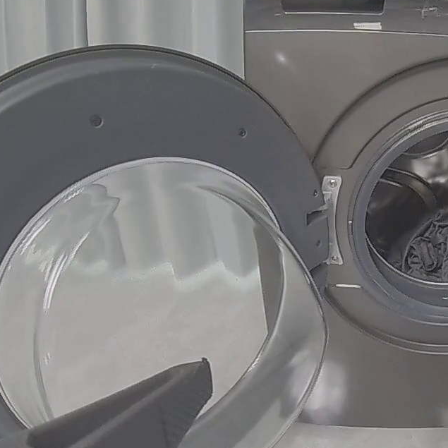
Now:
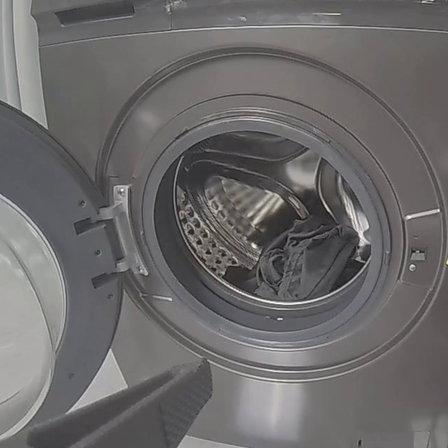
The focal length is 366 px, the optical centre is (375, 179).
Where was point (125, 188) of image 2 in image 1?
[336, 179]
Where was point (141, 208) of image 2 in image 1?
[354, 199]
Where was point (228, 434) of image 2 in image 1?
[375, 416]
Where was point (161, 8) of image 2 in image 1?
[414, 12]
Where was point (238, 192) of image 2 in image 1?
hidden
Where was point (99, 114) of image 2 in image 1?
[323, 105]
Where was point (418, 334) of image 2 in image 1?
out of view
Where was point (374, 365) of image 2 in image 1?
out of view
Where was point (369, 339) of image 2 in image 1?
out of view
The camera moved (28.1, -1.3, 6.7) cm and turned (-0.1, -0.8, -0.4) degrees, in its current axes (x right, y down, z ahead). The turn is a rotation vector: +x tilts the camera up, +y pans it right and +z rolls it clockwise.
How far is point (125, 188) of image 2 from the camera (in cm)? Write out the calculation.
Match in image 1: (336, 179)
Lens distortion: too large to triangulate
Depth by eye ≈ 41.9 cm
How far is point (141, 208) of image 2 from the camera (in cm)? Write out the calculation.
Match in image 1: (354, 199)
Lens distortion: too large to triangulate
Depth by eye ≈ 42.3 cm
